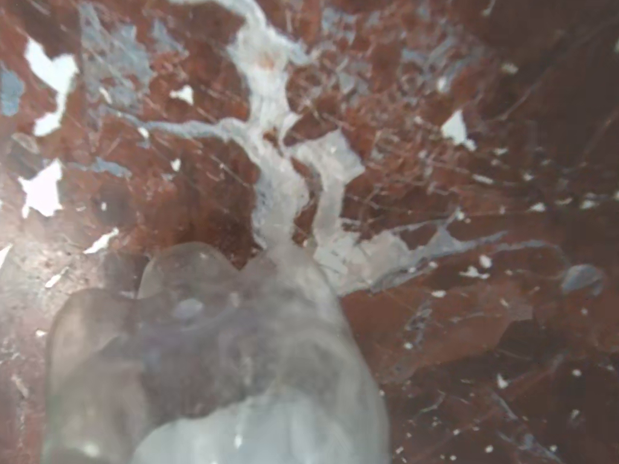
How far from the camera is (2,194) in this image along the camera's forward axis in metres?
0.082

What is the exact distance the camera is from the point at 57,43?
0.079 meters

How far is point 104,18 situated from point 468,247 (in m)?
0.096

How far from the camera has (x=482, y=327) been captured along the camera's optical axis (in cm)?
11.9

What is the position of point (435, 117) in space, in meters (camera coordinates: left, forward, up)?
(-0.026, 0.102, 0.023)

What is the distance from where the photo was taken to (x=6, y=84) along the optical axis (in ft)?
0.254

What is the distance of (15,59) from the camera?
0.077 m

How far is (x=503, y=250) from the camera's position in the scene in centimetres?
11.4

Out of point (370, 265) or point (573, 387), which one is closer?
point (370, 265)

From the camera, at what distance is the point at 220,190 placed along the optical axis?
0.307 ft

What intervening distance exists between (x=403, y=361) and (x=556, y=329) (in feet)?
0.136

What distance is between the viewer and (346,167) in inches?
3.92

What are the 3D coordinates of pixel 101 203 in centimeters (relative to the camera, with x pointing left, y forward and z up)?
(4.8, 8.8, 0.6)

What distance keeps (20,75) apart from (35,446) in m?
0.091

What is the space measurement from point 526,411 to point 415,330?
4.5 centimetres

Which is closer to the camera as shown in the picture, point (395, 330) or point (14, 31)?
point (14, 31)

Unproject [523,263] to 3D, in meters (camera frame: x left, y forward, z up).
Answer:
(-0.052, 0.117, -0.009)

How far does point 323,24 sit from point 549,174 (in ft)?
0.206

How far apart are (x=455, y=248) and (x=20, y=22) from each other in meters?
0.108

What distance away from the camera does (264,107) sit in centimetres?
9.2

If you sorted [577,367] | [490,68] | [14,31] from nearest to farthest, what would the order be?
[14,31]
[490,68]
[577,367]

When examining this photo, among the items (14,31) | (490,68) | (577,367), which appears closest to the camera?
(14,31)

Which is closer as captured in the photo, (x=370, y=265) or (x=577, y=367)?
(x=370, y=265)
